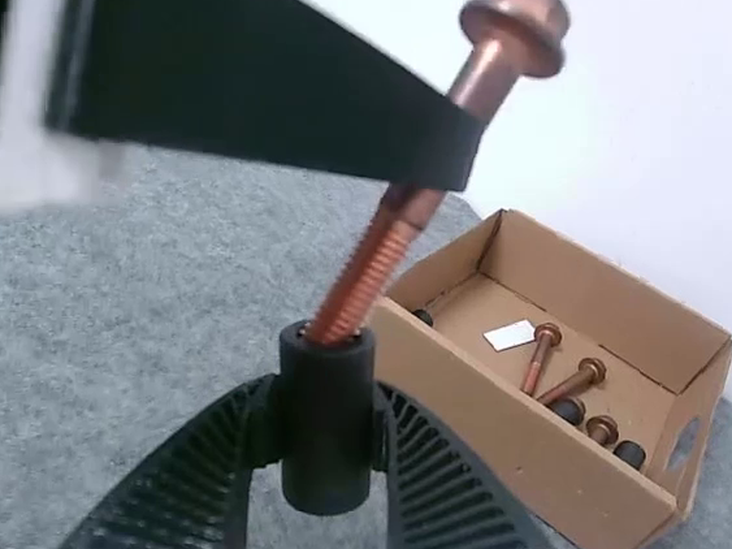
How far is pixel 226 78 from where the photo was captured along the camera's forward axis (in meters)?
0.064

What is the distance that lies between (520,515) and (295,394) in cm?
4.9

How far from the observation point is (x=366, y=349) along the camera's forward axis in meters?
0.116

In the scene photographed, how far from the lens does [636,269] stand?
19.44 inches

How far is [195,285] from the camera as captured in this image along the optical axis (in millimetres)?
408

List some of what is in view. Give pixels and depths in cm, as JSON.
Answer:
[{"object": "black sleeve", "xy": [325, 414], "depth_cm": 11.6}]

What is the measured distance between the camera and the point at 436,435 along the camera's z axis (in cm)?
10.9

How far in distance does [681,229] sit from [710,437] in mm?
157

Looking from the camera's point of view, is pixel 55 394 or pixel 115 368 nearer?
pixel 55 394

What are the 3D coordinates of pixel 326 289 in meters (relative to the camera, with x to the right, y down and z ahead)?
(-0.030, 0.011, 0.442)

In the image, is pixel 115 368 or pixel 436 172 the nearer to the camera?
pixel 436 172

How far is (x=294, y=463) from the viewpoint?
122 mm

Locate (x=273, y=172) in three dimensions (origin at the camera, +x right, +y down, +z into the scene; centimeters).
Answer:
(-8.6, -9.5, 54.9)

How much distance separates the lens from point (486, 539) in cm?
8.3

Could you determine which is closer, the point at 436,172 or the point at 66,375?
the point at 436,172

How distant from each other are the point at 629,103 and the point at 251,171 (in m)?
0.321

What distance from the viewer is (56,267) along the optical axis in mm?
389

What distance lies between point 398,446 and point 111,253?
360 mm
